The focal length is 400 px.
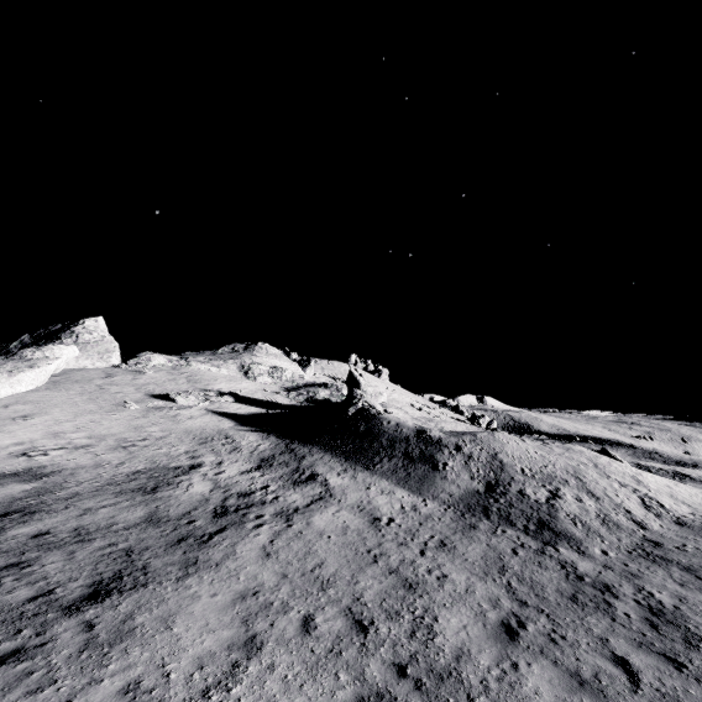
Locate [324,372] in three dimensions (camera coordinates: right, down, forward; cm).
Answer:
(-403, 352, 6117)

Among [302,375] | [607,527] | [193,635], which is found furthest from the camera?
[302,375]

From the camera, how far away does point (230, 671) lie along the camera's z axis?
21.7 ft

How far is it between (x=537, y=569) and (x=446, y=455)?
10.3 metres

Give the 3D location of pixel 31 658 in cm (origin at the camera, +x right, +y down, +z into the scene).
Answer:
(-524, 506, 670)

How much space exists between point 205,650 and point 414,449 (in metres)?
16.8

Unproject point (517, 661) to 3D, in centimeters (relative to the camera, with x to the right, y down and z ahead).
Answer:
(303, 567, 724)

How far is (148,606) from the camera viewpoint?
8.42 meters

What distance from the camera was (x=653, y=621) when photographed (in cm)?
873

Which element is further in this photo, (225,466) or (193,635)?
(225,466)

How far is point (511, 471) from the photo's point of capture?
66.7 ft

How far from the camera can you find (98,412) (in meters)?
26.4

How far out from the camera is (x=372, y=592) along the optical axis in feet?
31.1

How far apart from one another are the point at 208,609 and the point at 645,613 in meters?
9.77

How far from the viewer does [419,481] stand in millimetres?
19060

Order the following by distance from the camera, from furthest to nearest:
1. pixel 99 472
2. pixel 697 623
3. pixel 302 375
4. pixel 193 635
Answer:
pixel 302 375 > pixel 99 472 > pixel 697 623 > pixel 193 635

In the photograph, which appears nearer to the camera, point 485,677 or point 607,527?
point 485,677

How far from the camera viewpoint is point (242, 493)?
16961 mm

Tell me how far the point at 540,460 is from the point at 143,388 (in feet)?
101

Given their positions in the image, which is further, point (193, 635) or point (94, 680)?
point (193, 635)

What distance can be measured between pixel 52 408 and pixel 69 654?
76.7 feet

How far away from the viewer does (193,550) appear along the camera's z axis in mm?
11418

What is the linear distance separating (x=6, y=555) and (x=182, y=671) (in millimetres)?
7289
